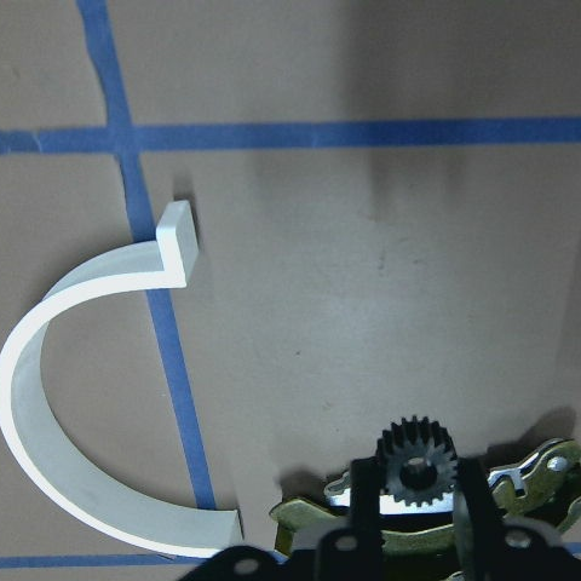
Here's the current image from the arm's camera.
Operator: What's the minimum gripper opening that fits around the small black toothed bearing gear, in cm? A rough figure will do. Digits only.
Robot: 2
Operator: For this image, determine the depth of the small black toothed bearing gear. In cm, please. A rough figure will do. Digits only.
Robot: 15
